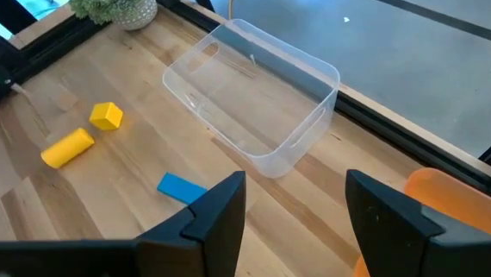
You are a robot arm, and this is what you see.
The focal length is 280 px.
Question: how far r the fingers from the yellow bar near (76, 141)
(Unit: millimetres) Number only.
Answer: 420

Question: how far r the fingers from the blue block
(Unit: millimetres) Number only.
Answer: 274

